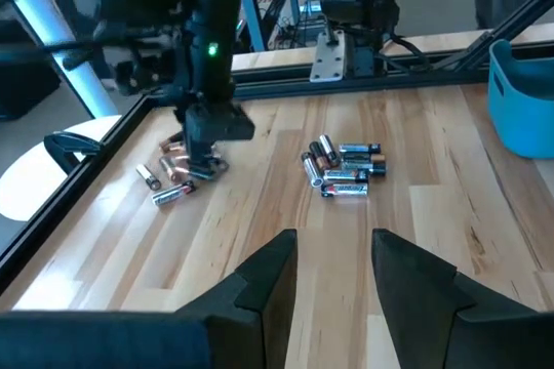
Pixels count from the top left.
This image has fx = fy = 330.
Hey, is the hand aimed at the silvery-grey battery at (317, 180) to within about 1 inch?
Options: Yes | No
No
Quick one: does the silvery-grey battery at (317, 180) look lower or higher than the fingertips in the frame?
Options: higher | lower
higher
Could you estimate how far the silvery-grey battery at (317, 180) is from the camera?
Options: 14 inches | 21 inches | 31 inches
14 inches
